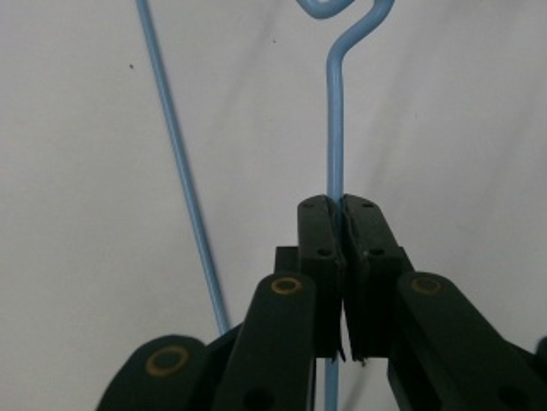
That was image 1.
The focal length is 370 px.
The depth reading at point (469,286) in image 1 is 153 millimetres.
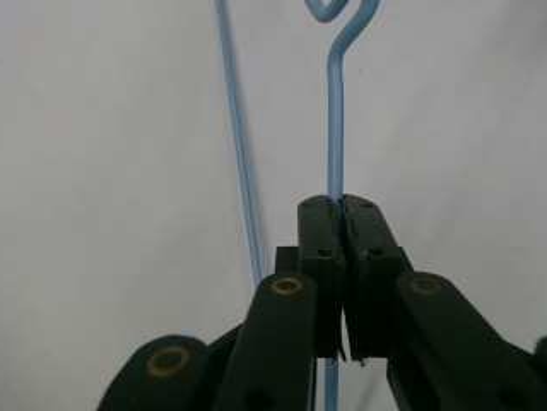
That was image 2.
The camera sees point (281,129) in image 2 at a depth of 195 millimetres.
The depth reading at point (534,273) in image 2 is 165 millimetres.
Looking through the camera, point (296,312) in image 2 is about 61 millimetres away.
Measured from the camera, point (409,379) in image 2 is 63 millimetres away.
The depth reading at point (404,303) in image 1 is 62 millimetres.
